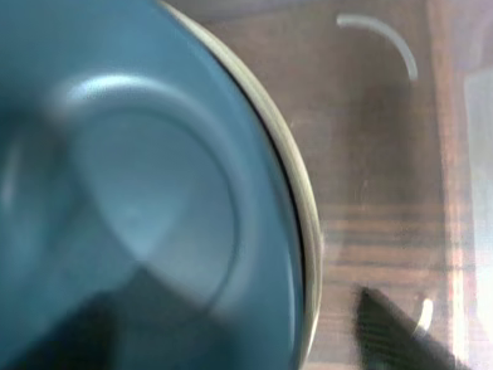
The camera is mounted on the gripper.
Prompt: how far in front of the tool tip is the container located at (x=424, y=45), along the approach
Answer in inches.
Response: About 3.6 inches, forward only.

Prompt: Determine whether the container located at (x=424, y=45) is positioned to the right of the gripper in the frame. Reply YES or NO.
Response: YES

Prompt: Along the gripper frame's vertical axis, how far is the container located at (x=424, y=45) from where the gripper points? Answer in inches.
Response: The gripper should go 1.8 inches up.

